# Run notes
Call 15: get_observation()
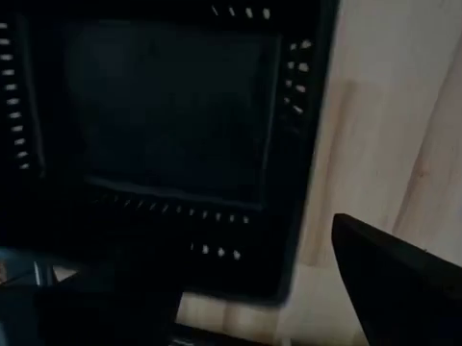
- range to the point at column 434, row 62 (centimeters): 23.3
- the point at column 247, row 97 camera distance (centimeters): 25.1
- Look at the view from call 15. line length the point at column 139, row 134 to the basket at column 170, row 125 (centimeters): 3.0
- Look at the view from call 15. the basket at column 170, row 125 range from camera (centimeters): 27.0
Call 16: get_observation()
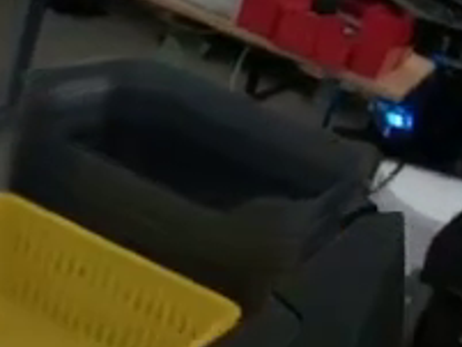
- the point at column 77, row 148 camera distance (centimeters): 45.7
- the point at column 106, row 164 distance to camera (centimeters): 44.8
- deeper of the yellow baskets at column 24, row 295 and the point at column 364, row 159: point at column 364, row 159
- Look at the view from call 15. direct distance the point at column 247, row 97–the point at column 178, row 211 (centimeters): 11.6
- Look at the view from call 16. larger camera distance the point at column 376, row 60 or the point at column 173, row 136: point at column 376, row 60
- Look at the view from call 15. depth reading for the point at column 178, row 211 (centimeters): 27.8
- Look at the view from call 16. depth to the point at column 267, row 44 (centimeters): 233.2
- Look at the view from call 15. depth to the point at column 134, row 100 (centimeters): 26.8
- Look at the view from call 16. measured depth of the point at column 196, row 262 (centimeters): 43.8
